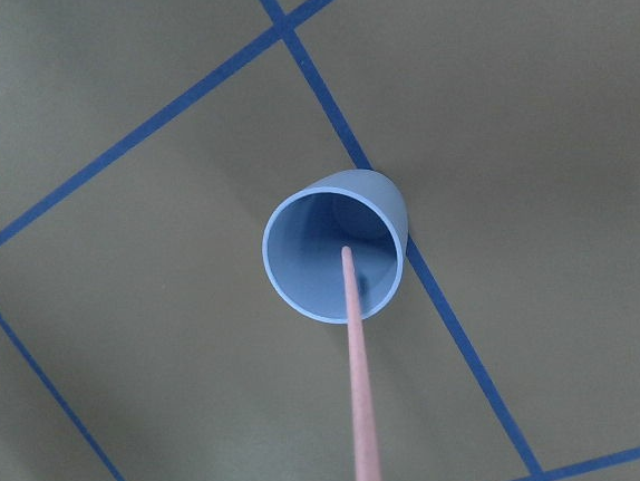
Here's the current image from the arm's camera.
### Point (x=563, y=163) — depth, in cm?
About 32.8cm

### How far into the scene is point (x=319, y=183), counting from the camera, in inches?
About 11.2in

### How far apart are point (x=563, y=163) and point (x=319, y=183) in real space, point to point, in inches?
About 6.4in

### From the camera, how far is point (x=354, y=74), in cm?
About 34.5cm

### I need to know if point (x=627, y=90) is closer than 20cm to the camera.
No

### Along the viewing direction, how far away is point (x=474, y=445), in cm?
About 41.4cm

